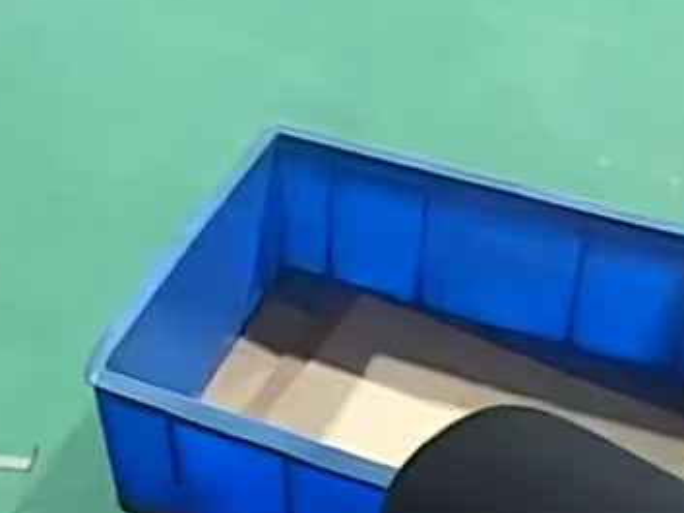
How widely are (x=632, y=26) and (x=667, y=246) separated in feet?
3.318

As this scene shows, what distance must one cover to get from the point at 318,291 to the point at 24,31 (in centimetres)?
78.4

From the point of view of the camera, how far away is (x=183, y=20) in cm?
186.1

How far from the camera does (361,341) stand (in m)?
1.230

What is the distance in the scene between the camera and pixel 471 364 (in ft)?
3.943

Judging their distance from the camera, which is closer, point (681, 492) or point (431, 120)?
point (681, 492)

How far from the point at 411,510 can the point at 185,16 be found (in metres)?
1.410

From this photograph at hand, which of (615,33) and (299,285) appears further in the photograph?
(615,33)

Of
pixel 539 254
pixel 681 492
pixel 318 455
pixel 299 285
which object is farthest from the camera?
pixel 299 285

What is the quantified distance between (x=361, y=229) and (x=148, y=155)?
2.676ft

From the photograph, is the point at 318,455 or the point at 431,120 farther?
the point at 431,120

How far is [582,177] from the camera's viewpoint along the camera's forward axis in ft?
6.498

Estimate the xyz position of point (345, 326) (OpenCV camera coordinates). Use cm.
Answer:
(0.4, 7.1, 123.9)

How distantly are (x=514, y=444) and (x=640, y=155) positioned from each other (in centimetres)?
148.0

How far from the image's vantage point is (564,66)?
196.6cm

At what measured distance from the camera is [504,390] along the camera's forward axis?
118.2 cm

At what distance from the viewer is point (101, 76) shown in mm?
1863

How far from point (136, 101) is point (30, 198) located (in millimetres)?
224

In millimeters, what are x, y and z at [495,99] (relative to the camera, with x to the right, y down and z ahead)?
(246, -252, 1960)

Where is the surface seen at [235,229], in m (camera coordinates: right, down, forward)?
(-0.102, -0.026, 1.166)

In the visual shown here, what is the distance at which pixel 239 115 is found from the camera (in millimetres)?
1928

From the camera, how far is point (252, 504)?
99.1 cm

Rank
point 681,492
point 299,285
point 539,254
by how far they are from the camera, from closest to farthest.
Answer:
point 681,492
point 539,254
point 299,285
